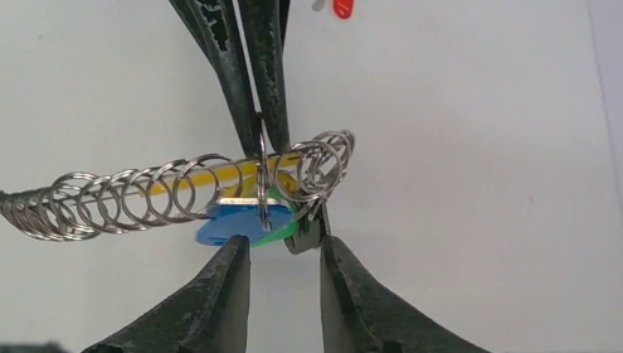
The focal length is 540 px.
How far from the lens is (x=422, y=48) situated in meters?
0.553

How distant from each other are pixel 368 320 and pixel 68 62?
1.111ft

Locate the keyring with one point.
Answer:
(262,177)

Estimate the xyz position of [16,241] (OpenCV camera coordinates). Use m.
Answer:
(-0.179, 0.039, 0.320)

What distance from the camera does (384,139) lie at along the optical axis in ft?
1.637

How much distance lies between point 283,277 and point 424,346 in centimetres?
34.0

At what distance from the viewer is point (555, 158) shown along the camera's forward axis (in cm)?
63.5

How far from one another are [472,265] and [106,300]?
339 millimetres

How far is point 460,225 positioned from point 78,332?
13.90 inches

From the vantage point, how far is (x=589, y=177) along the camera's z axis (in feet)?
2.173

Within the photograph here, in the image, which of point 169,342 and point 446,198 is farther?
point 446,198

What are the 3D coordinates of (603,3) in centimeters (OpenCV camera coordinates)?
(38.8, -23.0, 73.4)

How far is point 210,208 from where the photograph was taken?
6.33 inches

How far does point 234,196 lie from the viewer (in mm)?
159

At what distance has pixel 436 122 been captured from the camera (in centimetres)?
54.1

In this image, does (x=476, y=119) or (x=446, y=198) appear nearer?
(x=446, y=198)

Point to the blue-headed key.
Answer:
(228, 225)

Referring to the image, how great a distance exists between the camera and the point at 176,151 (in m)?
0.388

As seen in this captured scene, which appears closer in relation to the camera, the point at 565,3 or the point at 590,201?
the point at 590,201
